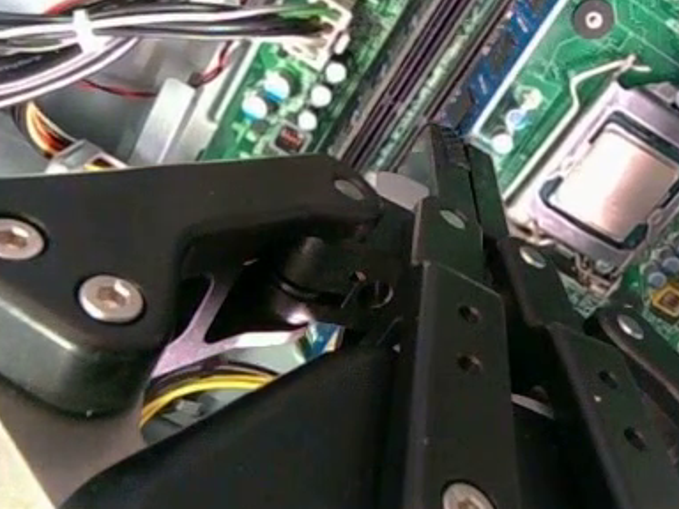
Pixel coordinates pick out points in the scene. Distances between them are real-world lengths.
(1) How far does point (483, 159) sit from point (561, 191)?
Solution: Close to 7.1 cm.
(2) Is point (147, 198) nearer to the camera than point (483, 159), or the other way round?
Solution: Point (147, 198) is nearer the lens.
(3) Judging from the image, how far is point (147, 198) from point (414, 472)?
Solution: Around 5.0 cm, point to point.
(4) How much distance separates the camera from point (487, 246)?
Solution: Point (487, 246) sits about 13.2 cm away.
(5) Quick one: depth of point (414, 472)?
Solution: Its depth is about 6.7 cm.
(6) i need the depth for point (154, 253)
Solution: 8.5 cm from the camera.
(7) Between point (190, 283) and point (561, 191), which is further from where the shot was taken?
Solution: Point (561, 191) is farther.
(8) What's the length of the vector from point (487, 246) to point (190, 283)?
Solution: Looks like 5.7 cm.
